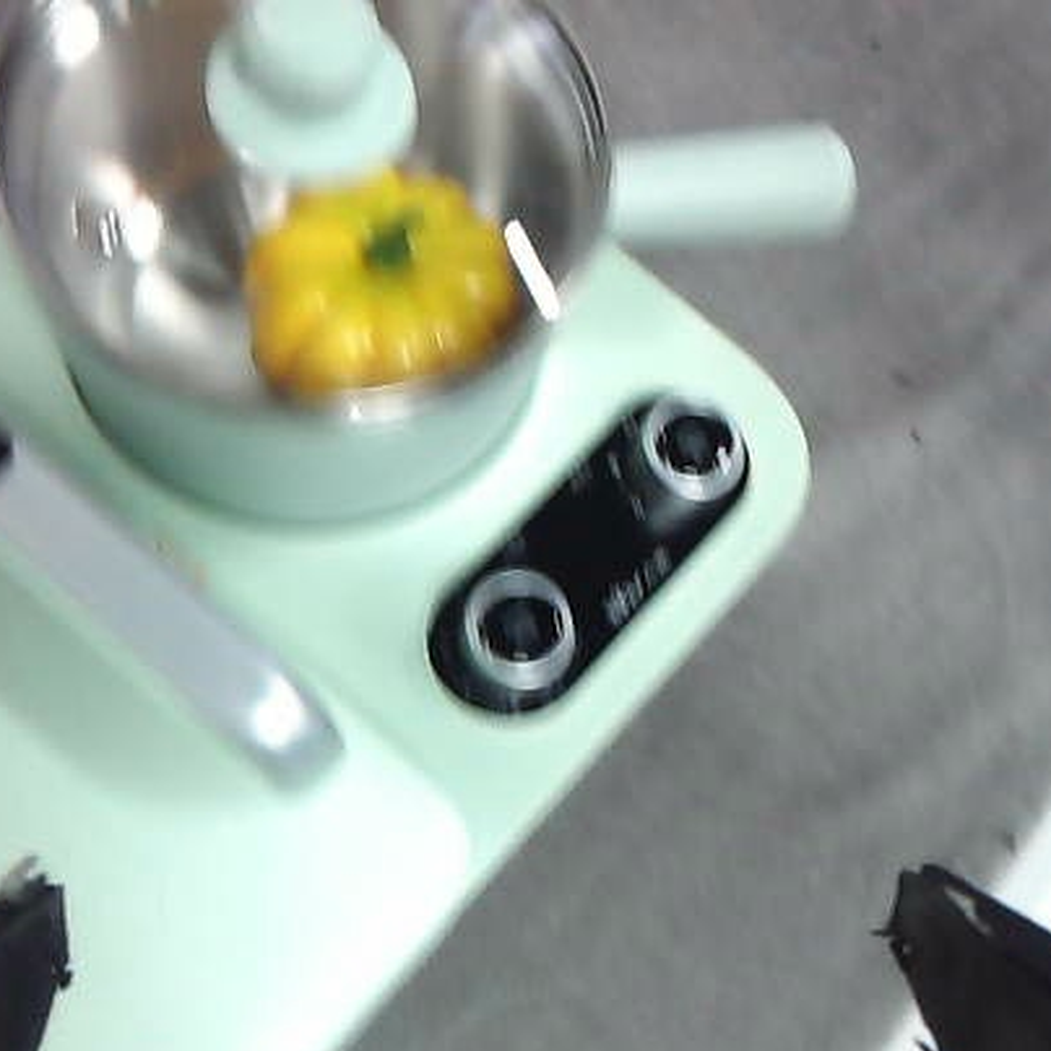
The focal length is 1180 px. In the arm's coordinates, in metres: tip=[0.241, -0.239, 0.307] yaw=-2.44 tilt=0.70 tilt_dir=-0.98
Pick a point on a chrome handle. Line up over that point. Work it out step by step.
Chrome handle: pixel (141, 612)
Going straight down, the gripper lands at: (415, 1001)
Error right in the image ≈ -0.070 m
Error up in the image ≈ 0.086 m
Image right, in the arm's axes = (cos(yaw), sin(yaw)) = (cos(-2.44), sin(-2.44)) = (-0.764, -0.645)
Image up, in the arm's axes = (-sin(yaw), cos(yaw)) = (0.645, -0.764)
Move = error right × image right + error up × image up = -0.070 × (-0.764, -0.645) + 0.086 × (0.645, -0.764) = (0.109, -0.021) m
Goal = tip + move = (0.241, -0.239) + (0.109, -0.021) = (0.350, -0.260) m
Length of the move = √(0.109² + (-0.021)²) = 0.111 m
Lined up before moving (within 0.02 m)? 0.111 ≥ 0.02, so no
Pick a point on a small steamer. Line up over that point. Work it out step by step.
Small steamer: pixel (282, 427)
Going straight down, the gripper lands at: (415, 1001)
Error right in the image ≈ -0.038 m
Error up in the image ≈ 0.129 m
Image right, in the arm's axes = (cos(yaw), sin(yaw)) = (cos(-2.44), sin(-2.44)) = (-0.764, -0.645)
Image up, in the arm's axes = (-sin(yaw), cos(yaw)) = (0.645, -0.764)
Move = error right × image right + error up × image up = -0.038 × (-0.764, -0.645) + 0.129 × (0.645, -0.764) = (0.112, -0.074) m
Goal = tip + move = (0.241, -0.239) + (0.112, -0.074) = (0.353, -0.313) m
Length of the move = √(0.112² + (-0.074)²) = 0.134 m
Lined up before moving (within 0.02 m)? 0.134 ≥ 0.02, so no
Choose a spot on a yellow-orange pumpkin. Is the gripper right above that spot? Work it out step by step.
Yellow-orange pumpkin: pixel (381, 274)
Going straight down, the gripper lands at: (415, 1001)
Error right in the image ≈ -0.015 m
Error up in the image ≈ 0.187 m
Image right, in the arm's axes = (cos(yaw), sin(yaw)) = (cos(-2.44), sin(-2.44)) = (-0.764, -0.645)
Image up, in the arm's axes = (-sin(yaw), cos(yaw)) = (0.645, -0.764)
Move = error right × image right + error up × image up = -0.015 × (-0.764, -0.645) + 0.187 × (0.645, -0.764) = (0.132, -0.133) m
Goal = tip + move = (0.241, -0.239) + (0.132, -0.133) = (0.373, -0.372) m
Length of the move = √(0.132² + (-0.133)²) = 0.187 m
Lined up (within 0.02 m)? 0.187 ≥ 0.02, so no
